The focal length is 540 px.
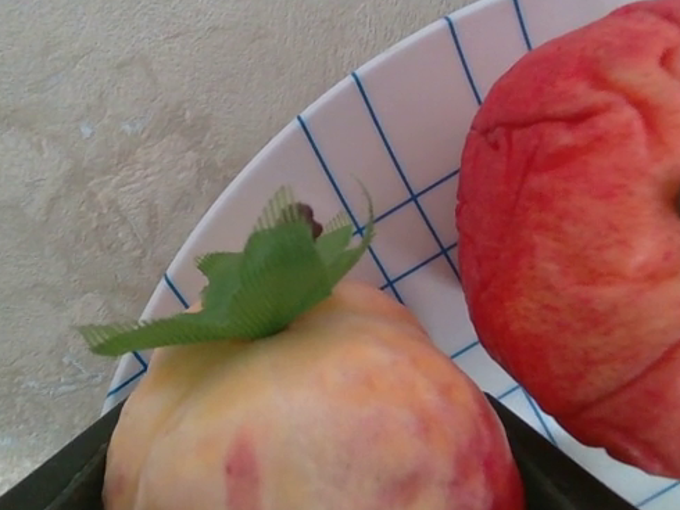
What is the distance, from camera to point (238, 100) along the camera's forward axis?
4.21 inches

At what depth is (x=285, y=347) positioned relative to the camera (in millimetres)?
71

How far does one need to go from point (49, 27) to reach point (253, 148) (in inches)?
1.87

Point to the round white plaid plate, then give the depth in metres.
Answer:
(404, 133), 0.102 metres

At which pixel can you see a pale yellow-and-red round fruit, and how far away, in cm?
(307, 446), 6.1 cm

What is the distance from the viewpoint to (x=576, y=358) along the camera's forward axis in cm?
6.6

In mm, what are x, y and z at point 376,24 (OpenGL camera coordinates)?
(7, 47, -108)

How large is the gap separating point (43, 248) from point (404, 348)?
3.08 inches

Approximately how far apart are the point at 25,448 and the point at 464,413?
0.094m

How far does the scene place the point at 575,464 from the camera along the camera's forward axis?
0.075 metres

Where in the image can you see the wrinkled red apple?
(619, 223)

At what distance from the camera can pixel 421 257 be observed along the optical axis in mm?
109

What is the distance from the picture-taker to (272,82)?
107mm

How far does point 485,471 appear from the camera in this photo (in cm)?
6.9

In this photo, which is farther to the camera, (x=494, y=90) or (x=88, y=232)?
(x=88, y=232)

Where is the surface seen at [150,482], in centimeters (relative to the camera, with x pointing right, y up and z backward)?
(-2.2, -2.7, -6.3)

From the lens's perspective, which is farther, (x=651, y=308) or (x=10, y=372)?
(x=10, y=372)

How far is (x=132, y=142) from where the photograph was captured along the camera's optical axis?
0.347ft

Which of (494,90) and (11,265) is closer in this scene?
(494,90)

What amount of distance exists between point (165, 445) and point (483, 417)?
0.134 ft
